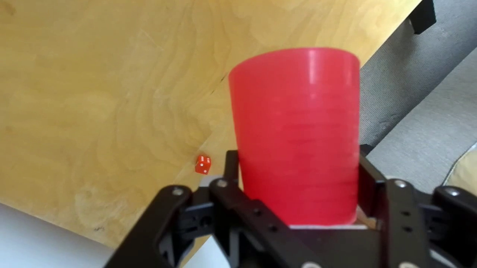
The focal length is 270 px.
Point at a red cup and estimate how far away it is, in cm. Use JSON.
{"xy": [295, 85], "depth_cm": 12.0}
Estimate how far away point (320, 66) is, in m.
0.120
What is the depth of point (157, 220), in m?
0.096
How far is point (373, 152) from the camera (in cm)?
107.8
